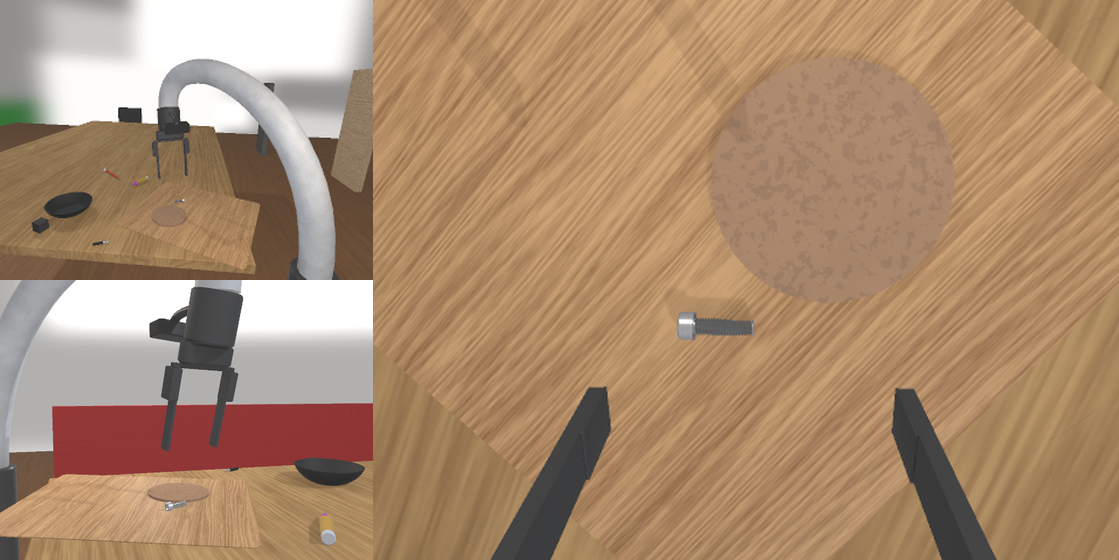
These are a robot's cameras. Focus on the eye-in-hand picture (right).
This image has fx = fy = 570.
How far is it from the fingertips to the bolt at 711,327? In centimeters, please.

8.4 centimeters, roughly.

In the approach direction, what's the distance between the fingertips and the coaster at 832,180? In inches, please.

3.8 inches along the approach axis.

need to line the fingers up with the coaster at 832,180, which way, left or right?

Confirmed: right.

